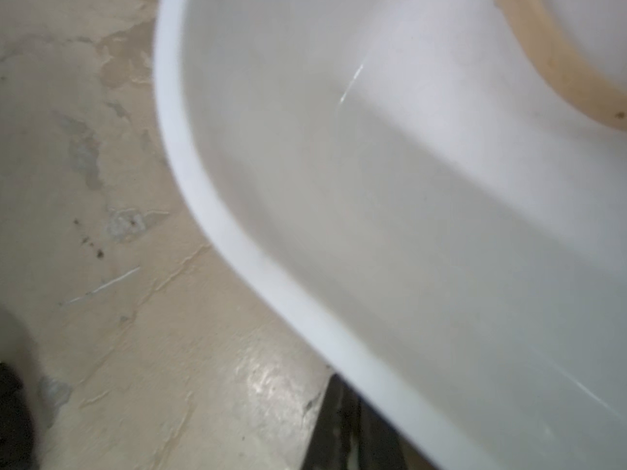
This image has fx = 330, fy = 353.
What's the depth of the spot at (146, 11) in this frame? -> about 15.0 cm
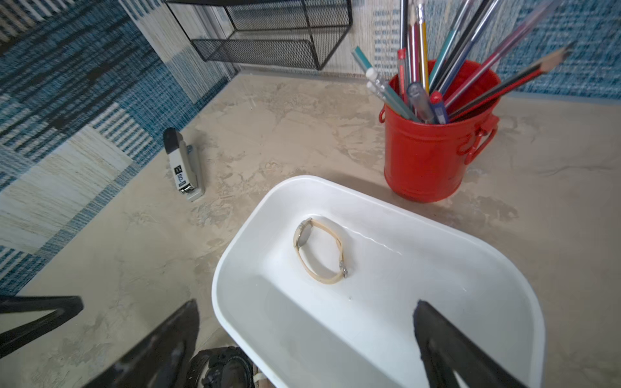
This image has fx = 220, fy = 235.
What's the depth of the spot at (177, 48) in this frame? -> about 55.7 cm
